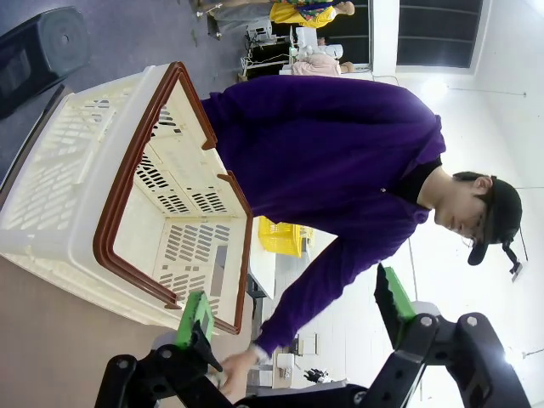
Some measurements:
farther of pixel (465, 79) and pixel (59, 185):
Pixel (465, 79)
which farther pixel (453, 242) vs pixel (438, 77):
Pixel (438, 77)
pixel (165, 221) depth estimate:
0.7 meters
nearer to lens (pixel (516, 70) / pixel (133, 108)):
Pixel (133, 108)
